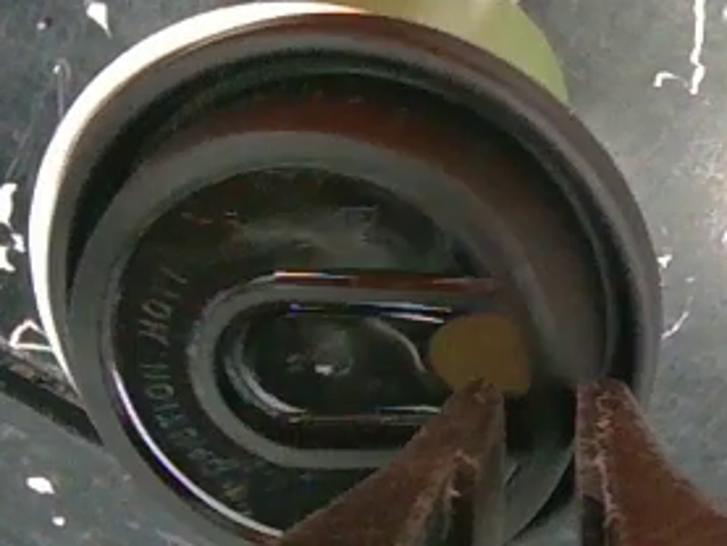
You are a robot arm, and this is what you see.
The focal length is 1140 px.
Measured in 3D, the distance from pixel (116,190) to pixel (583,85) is 14 centimetres.
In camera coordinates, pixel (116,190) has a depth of 16 centimetres.
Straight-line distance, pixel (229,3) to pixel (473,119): 14 centimetres.
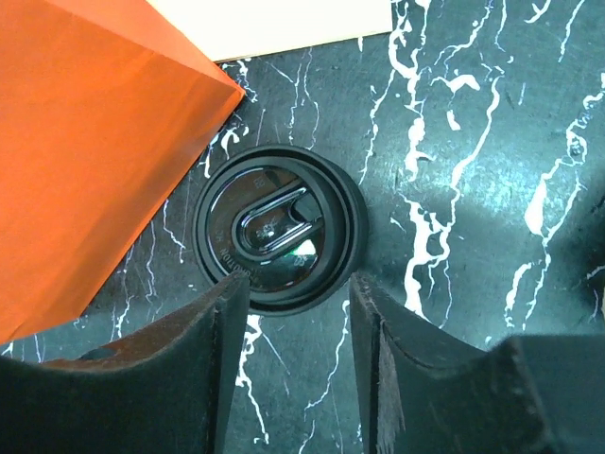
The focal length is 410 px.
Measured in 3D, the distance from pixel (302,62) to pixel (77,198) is 14 centimetres.
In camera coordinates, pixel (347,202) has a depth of 21 centimetres.
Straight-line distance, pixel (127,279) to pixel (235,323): 20 centimetres.
